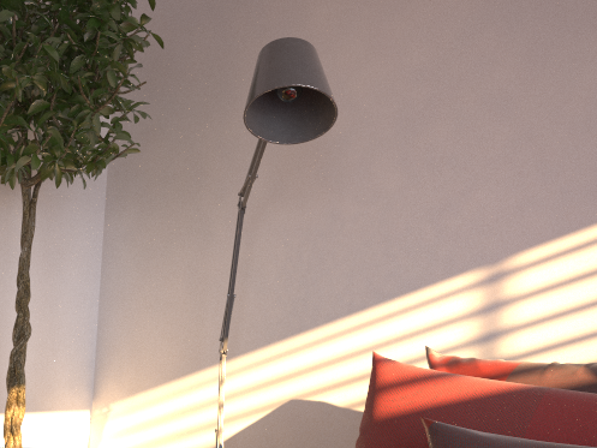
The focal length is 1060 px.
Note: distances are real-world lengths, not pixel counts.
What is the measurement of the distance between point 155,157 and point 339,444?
3.79ft

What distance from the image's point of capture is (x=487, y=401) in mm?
1965

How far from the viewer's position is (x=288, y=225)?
3.05 m

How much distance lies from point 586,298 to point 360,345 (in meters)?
0.63

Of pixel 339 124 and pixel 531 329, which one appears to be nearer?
pixel 531 329

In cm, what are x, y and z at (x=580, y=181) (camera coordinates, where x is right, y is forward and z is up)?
(62, 249, 9)

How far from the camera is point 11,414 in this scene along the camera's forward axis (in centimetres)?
290

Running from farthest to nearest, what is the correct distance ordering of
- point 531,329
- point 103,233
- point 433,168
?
point 103,233
point 433,168
point 531,329

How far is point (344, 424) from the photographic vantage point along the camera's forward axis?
2.85 m

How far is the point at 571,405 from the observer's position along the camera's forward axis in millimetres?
1917

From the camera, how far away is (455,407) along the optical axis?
1971 mm

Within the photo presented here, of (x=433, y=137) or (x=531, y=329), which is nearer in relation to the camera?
(x=531, y=329)

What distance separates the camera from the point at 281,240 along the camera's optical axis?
121 inches

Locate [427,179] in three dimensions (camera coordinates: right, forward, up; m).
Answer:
(0.32, 2.76, 0.11)

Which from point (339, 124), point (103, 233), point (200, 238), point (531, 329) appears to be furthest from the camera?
point (103, 233)

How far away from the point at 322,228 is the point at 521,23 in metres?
0.73

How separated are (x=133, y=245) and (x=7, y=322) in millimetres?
486

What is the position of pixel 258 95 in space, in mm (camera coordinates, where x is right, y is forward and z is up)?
(-82, 2201, 256)

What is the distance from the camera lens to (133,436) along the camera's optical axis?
3414 millimetres

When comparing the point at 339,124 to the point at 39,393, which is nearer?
the point at 339,124

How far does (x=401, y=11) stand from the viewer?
287 cm

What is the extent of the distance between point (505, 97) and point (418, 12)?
35 cm

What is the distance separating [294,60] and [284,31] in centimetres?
92
